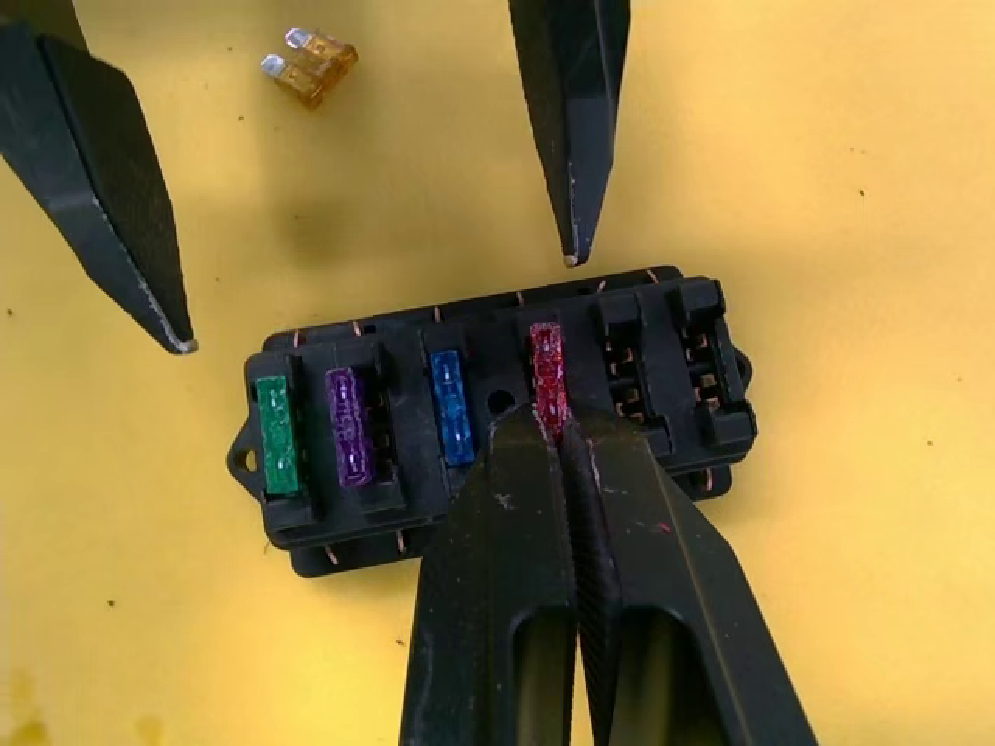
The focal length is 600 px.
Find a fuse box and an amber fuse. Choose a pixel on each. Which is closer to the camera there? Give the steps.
Fuse box: at (409, 407), depth ≈ 11.8 cm
Amber fuse: at (308, 67), depth ≈ 14.7 cm
Compare the depths: 11.8 < 14.7
Closer: fuse box
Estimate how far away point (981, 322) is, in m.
0.14
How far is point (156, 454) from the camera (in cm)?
13.2
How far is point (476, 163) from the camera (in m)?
0.14
